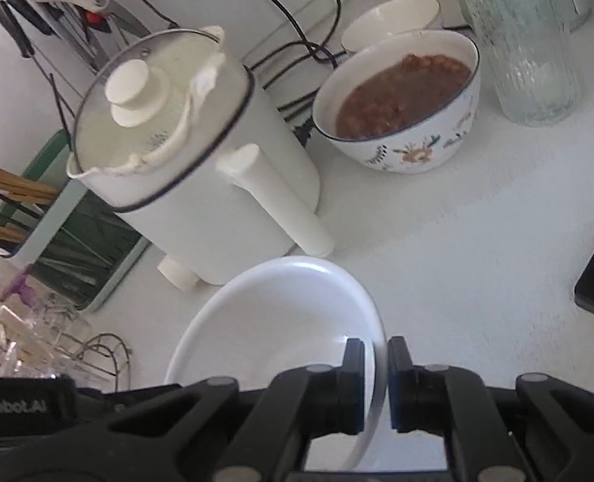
[INFO] the point at [396, 261] depth from viewpoint: 0.338 m
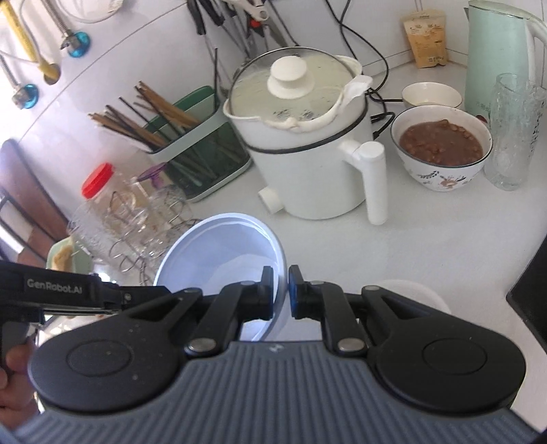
[INFO] the point at [467, 110] depth from viewpoint: 0.362 m
